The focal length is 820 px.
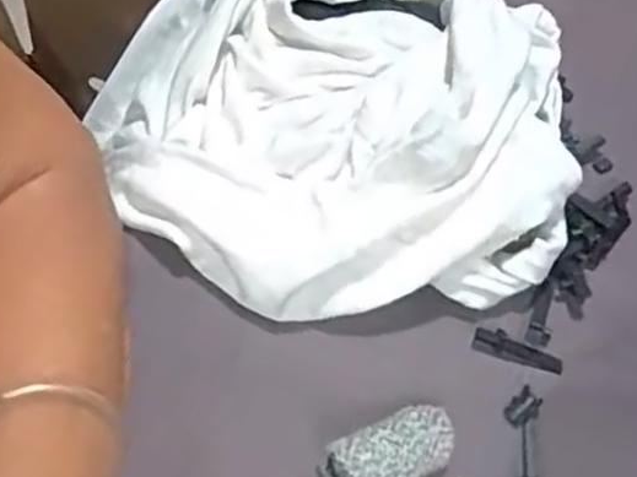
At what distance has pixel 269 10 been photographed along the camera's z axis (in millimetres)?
386

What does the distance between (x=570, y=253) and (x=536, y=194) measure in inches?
1.37

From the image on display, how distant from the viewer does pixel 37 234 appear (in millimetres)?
312

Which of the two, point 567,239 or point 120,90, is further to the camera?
point 120,90

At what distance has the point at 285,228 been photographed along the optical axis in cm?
32.7

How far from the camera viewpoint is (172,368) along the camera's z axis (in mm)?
333

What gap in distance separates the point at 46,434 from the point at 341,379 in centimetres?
11.2

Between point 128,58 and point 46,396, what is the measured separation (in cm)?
22.3

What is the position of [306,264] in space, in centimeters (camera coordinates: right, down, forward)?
(-0.5, 0.9, 32.2)

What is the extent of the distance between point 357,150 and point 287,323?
7.6cm

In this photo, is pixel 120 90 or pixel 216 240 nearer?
pixel 216 240

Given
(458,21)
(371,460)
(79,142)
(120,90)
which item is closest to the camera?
(371,460)

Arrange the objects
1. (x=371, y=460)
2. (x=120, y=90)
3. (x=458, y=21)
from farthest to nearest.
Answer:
(x=120, y=90) → (x=458, y=21) → (x=371, y=460)

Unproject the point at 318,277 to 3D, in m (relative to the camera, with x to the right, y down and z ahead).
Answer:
(0.000, 0.014, 0.324)

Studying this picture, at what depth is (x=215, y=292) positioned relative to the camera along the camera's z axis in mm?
348

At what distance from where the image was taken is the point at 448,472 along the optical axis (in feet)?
1.01

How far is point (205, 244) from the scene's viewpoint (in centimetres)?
34.1

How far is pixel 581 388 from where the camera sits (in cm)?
32.8

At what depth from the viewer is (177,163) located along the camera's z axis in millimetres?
351

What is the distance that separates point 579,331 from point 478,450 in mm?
68

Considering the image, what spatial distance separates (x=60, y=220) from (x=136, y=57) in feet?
0.50

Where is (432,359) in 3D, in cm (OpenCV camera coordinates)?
(4.5, 4.7, 33.2)
